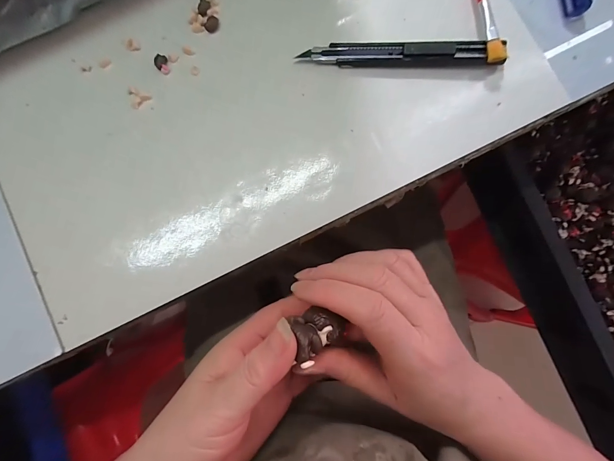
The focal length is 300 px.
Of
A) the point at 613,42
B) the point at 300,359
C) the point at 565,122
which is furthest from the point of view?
the point at 565,122

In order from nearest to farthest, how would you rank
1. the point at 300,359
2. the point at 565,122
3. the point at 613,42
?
the point at 300,359 < the point at 613,42 < the point at 565,122

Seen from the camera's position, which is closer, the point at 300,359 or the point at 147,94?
the point at 300,359

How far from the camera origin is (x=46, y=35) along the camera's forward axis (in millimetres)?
228

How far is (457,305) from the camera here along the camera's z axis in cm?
41.6

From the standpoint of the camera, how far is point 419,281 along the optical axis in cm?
18.9

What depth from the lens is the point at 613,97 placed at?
471 millimetres

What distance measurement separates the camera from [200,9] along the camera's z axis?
0.743ft

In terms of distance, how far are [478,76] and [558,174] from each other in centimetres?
34.0

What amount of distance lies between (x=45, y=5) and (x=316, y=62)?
0.660ft

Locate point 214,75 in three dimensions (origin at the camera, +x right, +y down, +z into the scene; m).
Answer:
(-0.070, -0.117, 0.229)

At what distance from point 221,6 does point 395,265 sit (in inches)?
9.04

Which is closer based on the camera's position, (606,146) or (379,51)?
(379,51)

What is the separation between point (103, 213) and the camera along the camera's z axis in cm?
22.8

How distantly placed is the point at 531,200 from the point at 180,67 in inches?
16.70

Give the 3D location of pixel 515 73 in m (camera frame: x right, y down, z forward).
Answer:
(0.149, -0.112, 0.216)

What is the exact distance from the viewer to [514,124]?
21.4cm

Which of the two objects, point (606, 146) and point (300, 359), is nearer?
point (300, 359)

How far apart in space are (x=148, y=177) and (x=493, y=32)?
262 mm

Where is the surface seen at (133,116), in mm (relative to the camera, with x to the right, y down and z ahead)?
(-130, -85, 226)

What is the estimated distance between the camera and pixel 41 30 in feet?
0.74

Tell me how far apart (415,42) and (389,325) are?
19.2 cm

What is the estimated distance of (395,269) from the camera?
17.9 cm
